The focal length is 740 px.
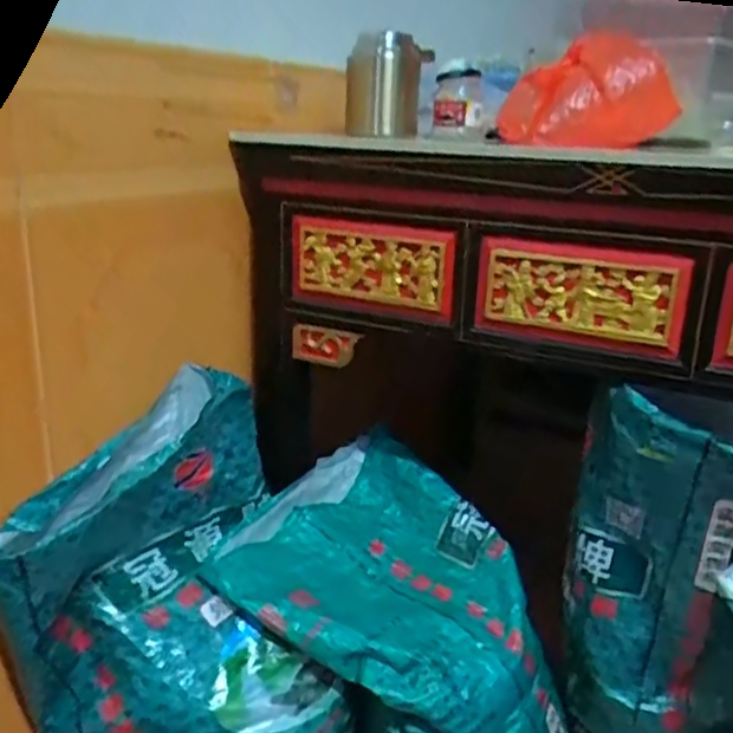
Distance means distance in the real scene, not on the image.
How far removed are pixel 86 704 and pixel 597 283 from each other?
82.0cm

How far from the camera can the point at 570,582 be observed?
1016 mm

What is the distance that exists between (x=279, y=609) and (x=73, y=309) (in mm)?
470

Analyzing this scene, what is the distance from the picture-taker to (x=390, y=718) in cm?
94.8

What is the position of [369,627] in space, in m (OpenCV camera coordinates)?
(0.004, 0.342, 0.967)

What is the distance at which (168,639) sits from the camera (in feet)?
3.104

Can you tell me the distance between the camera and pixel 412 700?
92.3 cm

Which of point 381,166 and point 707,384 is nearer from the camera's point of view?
point 707,384

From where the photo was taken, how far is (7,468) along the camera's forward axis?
0.824 meters

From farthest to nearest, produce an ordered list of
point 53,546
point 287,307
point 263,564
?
point 287,307 → point 263,564 → point 53,546

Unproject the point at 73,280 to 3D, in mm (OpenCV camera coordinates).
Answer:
(-371, -109, 935)

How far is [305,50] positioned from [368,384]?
679mm

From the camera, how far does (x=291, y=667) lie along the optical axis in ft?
3.198

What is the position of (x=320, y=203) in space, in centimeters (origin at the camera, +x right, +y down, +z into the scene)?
(-6.3, -22.4, 101.6)

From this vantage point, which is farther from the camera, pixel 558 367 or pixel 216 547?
pixel 216 547

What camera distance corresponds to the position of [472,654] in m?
0.983

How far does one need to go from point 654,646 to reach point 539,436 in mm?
315

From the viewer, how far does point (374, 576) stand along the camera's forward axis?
1.087 m

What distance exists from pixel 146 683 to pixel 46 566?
22.6 centimetres

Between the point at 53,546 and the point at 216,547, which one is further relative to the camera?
the point at 216,547

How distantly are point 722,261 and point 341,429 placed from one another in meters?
0.688

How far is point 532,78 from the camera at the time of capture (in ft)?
3.264

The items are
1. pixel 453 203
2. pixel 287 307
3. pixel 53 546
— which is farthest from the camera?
pixel 287 307
